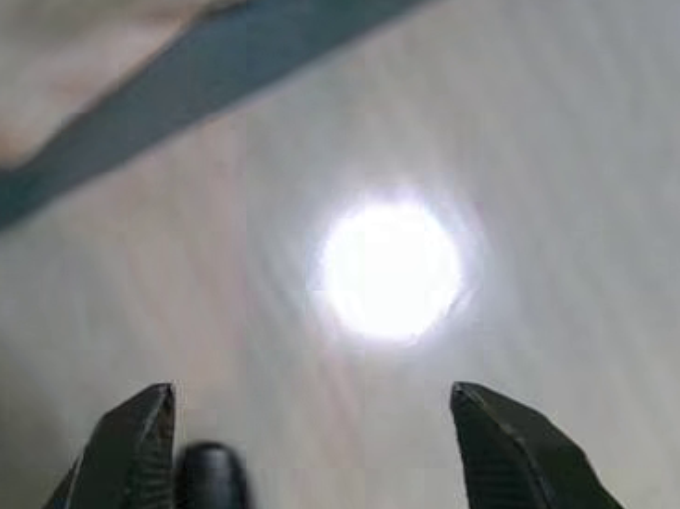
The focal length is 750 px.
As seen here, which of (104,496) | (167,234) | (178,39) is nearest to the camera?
(104,496)

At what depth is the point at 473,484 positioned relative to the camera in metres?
0.11

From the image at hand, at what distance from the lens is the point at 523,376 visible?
0.68m

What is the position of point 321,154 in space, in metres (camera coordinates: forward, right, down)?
(0.681, -0.018, -0.088)

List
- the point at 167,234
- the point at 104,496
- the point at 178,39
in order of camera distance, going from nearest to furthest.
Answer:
1. the point at 104,496
2. the point at 178,39
3. the point at 167,234

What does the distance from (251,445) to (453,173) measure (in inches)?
11.78

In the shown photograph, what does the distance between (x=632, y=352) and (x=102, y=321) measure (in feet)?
1.53

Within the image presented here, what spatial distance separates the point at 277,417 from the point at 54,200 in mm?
267

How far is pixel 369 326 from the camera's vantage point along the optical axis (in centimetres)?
66.4

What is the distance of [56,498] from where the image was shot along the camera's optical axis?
80mm

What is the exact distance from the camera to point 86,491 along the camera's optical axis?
0.08 meters

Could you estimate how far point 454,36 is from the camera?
0.72 metres

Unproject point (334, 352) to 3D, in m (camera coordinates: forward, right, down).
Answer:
(0.656, -0.006, 0.086)

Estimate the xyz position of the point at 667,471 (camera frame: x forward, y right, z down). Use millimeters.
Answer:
(685, 285, 191)

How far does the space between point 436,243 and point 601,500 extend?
605mm

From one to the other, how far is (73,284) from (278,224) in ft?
0.61

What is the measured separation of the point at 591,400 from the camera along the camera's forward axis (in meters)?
0.68

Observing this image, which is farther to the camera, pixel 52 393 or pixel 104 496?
pixel 52 393

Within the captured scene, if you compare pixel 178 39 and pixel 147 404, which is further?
pixel 178 39

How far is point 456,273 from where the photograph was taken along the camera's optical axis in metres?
0.68

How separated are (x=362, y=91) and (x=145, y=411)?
2.041 feet

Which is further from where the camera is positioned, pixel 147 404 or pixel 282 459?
pixel 282 459

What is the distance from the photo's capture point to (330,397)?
2.130 ft
